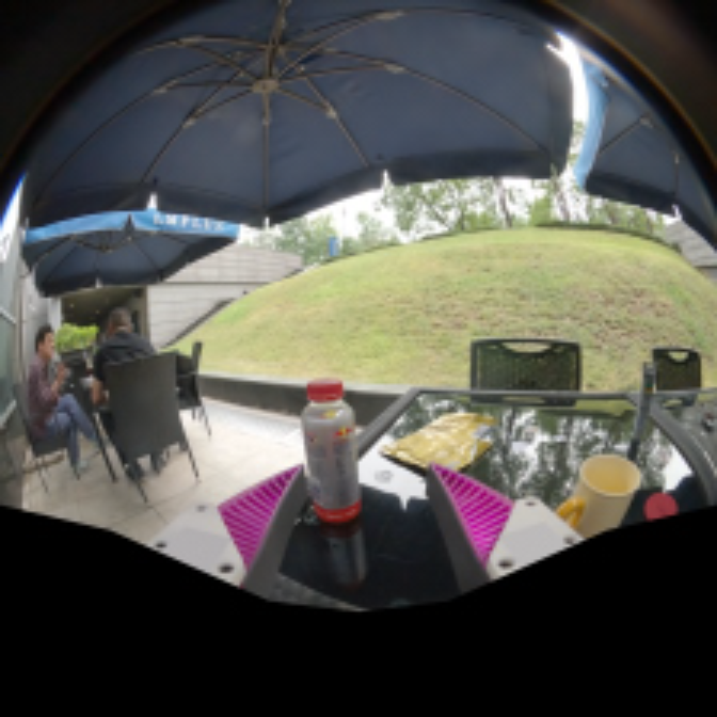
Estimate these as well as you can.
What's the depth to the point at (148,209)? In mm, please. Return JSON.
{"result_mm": 1368}
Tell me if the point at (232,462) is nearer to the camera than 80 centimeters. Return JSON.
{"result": false}
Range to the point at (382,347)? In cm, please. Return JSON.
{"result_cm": 356.2}
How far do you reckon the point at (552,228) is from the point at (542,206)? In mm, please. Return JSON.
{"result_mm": 767}
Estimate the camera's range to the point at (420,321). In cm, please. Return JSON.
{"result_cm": 368.1}
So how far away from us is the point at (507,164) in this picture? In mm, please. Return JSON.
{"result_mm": 1277}
